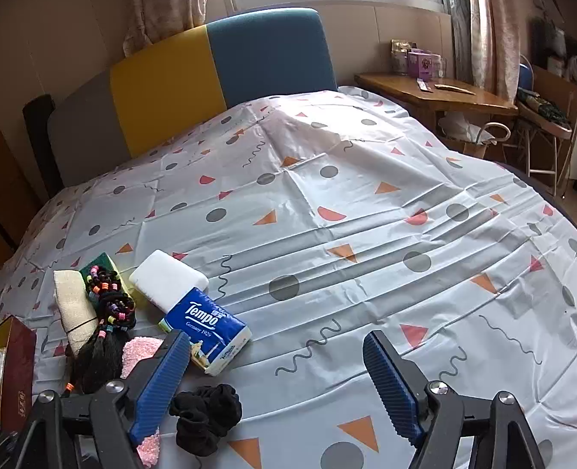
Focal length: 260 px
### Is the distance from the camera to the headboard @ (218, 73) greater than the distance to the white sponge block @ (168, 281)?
yes

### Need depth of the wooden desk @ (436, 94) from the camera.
670 millimetres

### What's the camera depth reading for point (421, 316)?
207 millimetres

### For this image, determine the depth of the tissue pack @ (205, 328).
204 millimetres

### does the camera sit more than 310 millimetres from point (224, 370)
no

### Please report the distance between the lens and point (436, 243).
264 millimetres

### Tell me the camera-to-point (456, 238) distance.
263 millimetres

